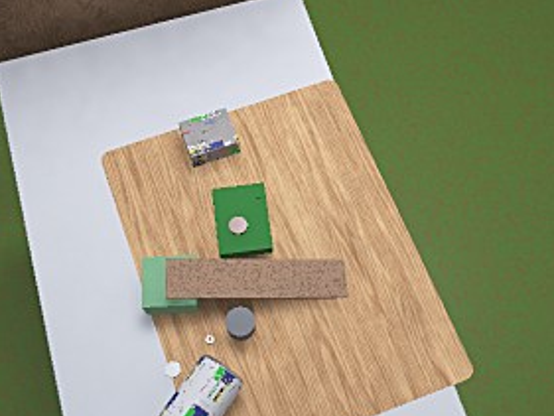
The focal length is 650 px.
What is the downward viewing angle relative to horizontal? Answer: 66 degrees
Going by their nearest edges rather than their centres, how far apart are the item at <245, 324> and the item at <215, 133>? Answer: 23.6 cm
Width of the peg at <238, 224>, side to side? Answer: 2.6 cm
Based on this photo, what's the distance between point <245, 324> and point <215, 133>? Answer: 29.3 cm
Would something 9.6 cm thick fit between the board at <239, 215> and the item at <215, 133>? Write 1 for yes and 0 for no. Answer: 0
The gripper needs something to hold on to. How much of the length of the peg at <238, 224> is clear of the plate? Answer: 0.6 cm
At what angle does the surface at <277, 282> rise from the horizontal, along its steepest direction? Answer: 11 degrees
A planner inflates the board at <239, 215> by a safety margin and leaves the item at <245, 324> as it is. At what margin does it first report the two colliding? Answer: 8.2 cm
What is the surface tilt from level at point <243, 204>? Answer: 0 degrees
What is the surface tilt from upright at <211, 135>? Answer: 90 degrees
